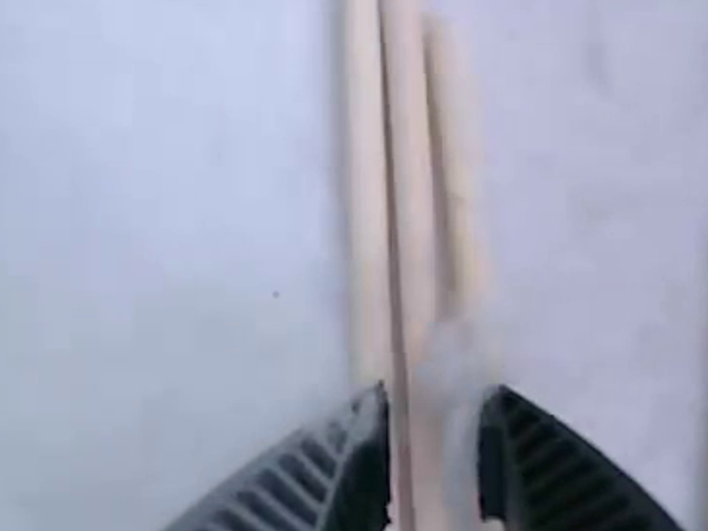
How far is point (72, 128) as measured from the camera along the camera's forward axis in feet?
0.432

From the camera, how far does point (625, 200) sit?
0.126 m

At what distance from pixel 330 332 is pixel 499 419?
0.031 m

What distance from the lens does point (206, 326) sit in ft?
0.454

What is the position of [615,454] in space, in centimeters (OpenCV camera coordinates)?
(4.1, 3.0, 13.6)

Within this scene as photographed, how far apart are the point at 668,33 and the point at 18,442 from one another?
0.118 m

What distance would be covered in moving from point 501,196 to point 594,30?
27mm

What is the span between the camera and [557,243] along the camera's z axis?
0.129m

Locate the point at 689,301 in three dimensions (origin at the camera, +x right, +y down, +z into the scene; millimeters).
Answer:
(50, 5, 128)

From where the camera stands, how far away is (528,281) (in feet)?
0.429

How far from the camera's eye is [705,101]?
120 mm

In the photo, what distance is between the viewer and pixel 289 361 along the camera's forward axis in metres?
0.139

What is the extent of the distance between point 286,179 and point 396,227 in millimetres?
18

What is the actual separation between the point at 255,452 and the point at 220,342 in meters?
0.019

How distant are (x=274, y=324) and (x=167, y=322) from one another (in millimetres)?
16

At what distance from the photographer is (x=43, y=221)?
0.136m

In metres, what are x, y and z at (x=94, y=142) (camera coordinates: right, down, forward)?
(-0.038, -0.018, 0.132)

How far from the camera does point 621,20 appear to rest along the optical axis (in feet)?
0.390
